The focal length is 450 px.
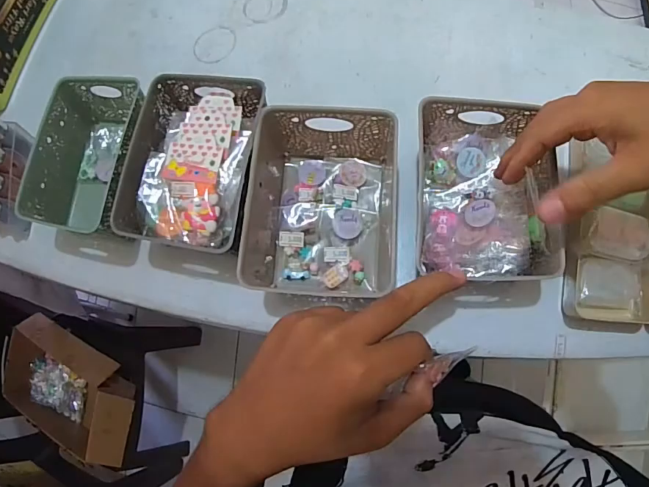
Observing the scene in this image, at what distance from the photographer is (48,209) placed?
1.251ft

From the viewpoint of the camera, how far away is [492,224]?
12.80 inches

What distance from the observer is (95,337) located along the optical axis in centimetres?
101.3

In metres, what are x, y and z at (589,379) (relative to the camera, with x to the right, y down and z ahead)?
(0.622, 0.356, 0.933)

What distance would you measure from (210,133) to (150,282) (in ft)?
0.483

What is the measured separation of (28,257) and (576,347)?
55.0cm

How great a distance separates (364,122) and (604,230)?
0.220 m

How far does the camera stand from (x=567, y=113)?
235 mm

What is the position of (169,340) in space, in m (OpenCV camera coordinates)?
(-0.421, 0.263, 1.149)

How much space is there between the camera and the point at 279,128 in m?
0.355

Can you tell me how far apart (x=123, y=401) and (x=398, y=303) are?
33.06 inches

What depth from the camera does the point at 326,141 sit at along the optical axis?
371 mm

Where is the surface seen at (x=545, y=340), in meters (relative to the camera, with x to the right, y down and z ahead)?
(0.184, 0.088, 0.349)

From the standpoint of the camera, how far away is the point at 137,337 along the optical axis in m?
1.090

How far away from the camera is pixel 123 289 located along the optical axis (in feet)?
1.294

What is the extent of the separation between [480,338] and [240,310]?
20.2cm

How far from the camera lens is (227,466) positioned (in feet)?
0.847
